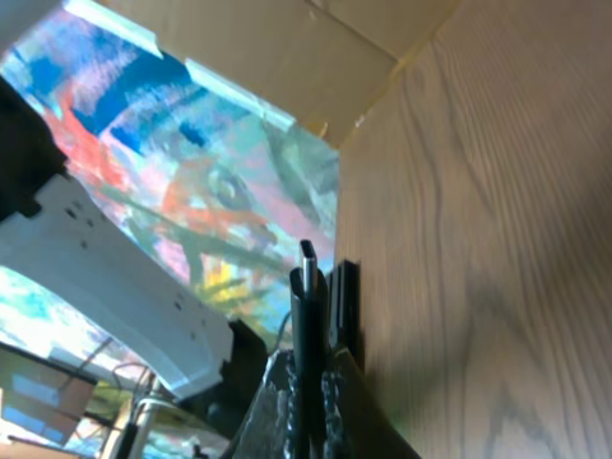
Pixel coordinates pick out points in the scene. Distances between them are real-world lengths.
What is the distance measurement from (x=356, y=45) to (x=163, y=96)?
0.407 meters

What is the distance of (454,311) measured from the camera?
0.362m

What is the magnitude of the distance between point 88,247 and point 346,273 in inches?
13.20

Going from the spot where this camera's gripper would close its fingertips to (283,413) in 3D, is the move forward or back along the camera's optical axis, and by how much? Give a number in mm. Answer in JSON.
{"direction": "back", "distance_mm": 18}

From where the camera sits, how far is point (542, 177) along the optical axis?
339 mm

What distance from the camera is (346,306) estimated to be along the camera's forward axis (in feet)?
1.659

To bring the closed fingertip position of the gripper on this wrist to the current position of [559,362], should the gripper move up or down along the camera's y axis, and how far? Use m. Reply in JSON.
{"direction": "down", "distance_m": 0.050}

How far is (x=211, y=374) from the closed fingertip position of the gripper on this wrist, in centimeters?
26.6

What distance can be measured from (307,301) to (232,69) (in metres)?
0.770

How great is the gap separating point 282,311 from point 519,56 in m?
1.035

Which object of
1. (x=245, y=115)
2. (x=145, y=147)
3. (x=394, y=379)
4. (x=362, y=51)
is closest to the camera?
(x=394, y=379)

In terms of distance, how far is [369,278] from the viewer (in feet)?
1.691

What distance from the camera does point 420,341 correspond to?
38.5 cm

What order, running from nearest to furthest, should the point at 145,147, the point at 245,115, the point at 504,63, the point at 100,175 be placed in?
the point at 504,63 → the point at 245,115 → the point at 145,147 → the point at 100,175

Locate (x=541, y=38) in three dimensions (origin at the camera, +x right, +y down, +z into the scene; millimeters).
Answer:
(238, -193, 418)

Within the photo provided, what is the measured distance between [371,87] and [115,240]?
0.592 metres

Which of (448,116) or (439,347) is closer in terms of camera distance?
(439,347)

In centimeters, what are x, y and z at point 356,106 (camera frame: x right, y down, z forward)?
(9.6, -23.4, 78.8)

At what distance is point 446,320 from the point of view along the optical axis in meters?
0.366

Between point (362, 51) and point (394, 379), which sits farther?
point (362, 51)

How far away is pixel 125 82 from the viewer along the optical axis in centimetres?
83.4

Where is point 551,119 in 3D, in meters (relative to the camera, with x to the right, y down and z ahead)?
(0.212, -0.095, 0.358)

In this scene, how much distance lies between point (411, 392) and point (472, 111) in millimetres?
312

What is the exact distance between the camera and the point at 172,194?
103.4 centimetres

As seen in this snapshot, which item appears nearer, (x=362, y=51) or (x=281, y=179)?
(x=362, y=51)

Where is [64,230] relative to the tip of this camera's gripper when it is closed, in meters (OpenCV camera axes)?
(-0.156, -0.034, 0.172)

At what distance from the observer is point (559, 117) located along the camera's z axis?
13.84 inches
